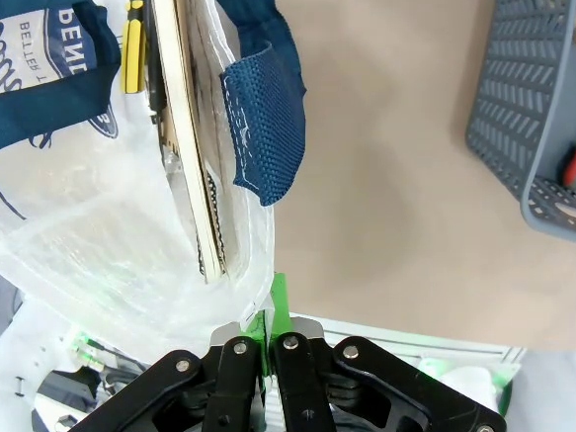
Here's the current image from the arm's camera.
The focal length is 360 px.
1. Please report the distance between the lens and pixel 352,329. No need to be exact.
From the lens, pixel 352,329 is about 41 centimetres away.
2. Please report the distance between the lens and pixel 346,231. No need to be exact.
From the lens, pixel 346,231 is about 35 centimetres away.
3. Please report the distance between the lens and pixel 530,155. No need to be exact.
From the lens, pixel 530,155 is about 17 centimetres away.
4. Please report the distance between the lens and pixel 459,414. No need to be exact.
From the lens, pixel 459,414 is about 7 centimetres away.
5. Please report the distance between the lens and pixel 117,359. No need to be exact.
From the lens, pixel 117,359 is about 66 centimetres away.
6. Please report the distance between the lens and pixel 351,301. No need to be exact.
From the lens, pixel 351,301 is about 39 centimetres away.
